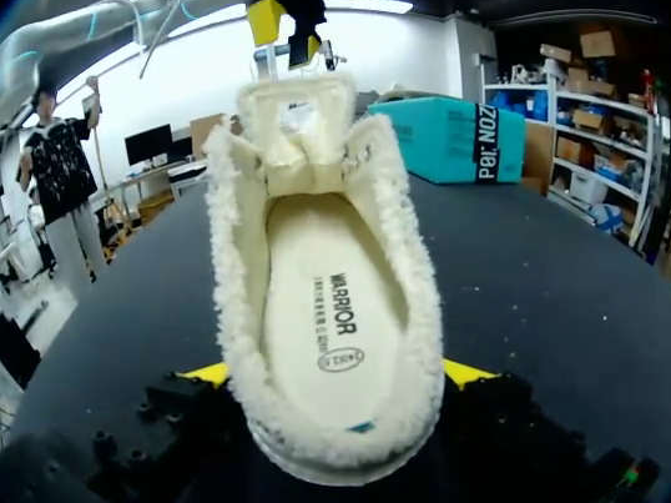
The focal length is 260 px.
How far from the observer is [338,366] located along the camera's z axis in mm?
87

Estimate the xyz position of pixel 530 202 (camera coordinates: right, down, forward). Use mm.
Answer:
(307, -81, 325)

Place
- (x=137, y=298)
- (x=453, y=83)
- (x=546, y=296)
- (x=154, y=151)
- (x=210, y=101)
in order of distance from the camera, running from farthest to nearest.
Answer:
(x=453, y=83)
(x=210, y=101)
(x=154, y=151)
(x=137, y=298)
(x=546, y=296)

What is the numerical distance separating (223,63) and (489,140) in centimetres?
332.0

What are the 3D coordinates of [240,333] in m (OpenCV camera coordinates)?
(-0.029, 0.025, 0.072)

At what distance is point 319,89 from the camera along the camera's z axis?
14.4cm

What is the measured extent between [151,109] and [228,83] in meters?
1.067

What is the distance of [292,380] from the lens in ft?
0.269

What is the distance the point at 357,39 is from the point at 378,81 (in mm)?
687

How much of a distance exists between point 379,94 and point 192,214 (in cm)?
340.3

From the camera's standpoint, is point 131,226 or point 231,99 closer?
point 131,226

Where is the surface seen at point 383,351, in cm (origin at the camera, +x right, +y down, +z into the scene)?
(1.8, 3.6, 9.0)

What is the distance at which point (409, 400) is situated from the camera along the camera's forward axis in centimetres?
6.2

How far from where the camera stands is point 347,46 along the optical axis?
2.621 metres

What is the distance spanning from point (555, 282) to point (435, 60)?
415.0 centimetres

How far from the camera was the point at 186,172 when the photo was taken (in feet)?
3.828

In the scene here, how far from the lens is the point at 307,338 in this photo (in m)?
0.098

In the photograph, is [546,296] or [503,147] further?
[503,147]

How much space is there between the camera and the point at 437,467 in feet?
0.208

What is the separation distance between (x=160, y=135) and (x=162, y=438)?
10.793ft

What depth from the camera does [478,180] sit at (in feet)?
1.334

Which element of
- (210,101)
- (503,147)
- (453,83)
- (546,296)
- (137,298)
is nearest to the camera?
(546,296)

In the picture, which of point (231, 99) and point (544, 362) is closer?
point (544, 362)
